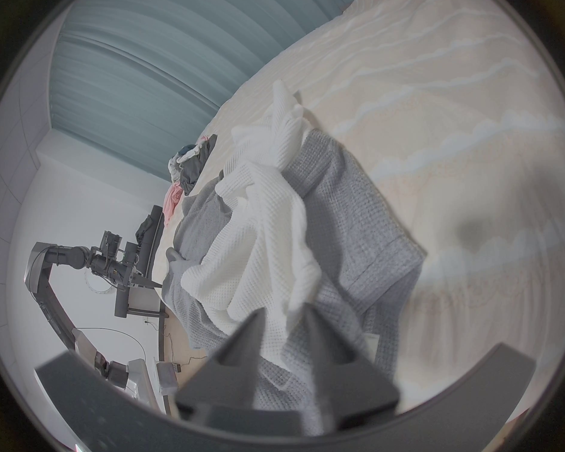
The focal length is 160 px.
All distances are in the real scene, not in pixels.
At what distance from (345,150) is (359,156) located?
1.7 centimetres

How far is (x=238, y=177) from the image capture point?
150mm

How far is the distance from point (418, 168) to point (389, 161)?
0.024 meters

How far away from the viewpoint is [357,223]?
9.5cm

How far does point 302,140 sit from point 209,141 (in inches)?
24.58

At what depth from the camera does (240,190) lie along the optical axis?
15.7 centimetres

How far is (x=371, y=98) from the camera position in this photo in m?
0.122

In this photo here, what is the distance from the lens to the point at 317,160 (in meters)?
0.135

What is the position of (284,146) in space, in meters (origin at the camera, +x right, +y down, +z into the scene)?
(0.001, -0.072, 0.134)

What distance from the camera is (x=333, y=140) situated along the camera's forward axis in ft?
0.437

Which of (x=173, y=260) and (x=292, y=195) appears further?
(x=173, y=260)

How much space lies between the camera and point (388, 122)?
0.106 metres

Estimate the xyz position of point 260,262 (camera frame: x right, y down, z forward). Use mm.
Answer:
(-16, 27, 113)

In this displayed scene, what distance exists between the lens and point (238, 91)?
2.873ft

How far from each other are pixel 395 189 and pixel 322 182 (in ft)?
0.196

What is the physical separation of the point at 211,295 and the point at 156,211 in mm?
2535

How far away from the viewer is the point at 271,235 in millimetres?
106

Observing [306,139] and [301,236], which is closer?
[301,236]

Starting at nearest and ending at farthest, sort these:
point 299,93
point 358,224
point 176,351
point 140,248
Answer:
point 358,224, point 299,93, point 176,351, point 140,248

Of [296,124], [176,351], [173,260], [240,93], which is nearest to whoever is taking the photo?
[296,124]

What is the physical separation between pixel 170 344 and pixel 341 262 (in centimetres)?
246.6

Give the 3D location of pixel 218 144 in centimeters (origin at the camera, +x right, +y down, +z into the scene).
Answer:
(-24.2, -31.2, 52.9)

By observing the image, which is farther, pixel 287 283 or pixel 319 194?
pixel 319 194
